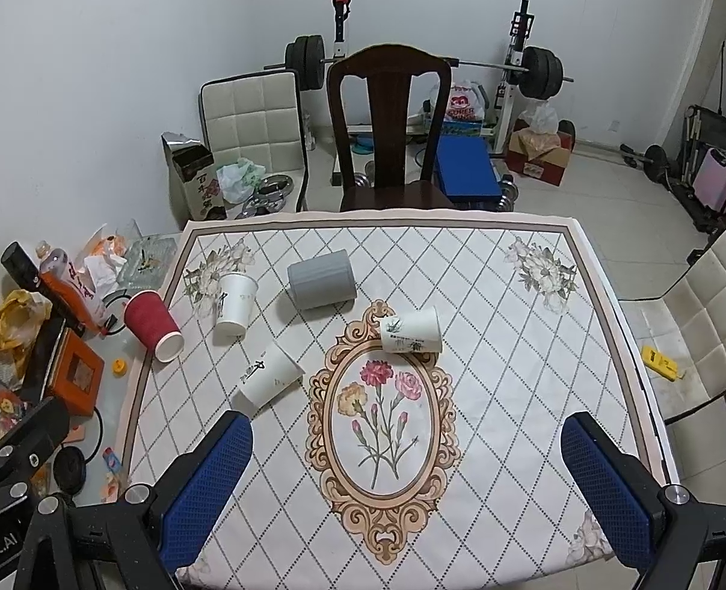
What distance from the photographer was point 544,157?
1.965 meters

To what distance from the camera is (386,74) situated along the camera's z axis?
1106 millimetres

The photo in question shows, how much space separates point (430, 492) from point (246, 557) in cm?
27.5

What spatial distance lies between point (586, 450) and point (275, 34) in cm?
247.0

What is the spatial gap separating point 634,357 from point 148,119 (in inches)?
56.21

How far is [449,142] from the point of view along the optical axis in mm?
1852

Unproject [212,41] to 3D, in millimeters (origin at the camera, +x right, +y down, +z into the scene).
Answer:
(-692, -1103, 1249)

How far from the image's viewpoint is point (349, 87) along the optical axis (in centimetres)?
213.0

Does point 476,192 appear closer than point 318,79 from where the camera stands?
Yes

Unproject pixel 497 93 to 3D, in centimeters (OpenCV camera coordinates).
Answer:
(81.6, -129.7, 200.0)

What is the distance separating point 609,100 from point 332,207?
2197 mm

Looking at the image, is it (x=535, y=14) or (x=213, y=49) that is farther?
(x=535, y=14)

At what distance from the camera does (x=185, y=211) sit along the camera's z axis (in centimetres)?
127.5

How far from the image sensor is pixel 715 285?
0.737 metres

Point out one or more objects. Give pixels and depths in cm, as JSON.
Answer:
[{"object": "tabletop", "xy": [530, 531], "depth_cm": 39.4}]

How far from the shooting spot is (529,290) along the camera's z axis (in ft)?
2.134

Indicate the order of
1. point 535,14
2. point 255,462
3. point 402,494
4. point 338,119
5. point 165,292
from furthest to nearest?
point 535,14 → point 338,119 → point 165,292 → point 255,462 → point 402,494

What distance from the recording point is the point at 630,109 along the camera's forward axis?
6.747ft
